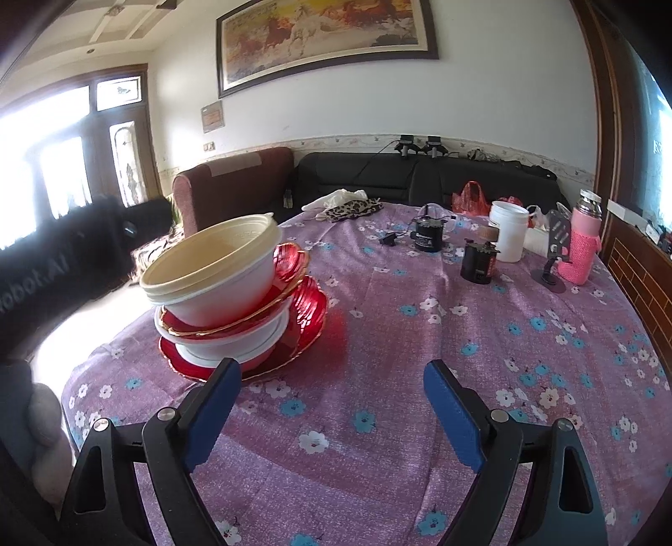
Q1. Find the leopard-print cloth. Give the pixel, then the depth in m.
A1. 353,210, 0.66 m

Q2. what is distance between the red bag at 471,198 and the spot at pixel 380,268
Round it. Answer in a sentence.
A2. It comes to 0.90 m.

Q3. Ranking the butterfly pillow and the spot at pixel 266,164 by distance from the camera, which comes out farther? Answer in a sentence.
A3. I don't see any butterfly pillow in this image.

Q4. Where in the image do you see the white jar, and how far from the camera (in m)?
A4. 508,235, 0.40 m

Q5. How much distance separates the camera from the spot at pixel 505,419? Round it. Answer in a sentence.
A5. Its depth is about 0.06 m.

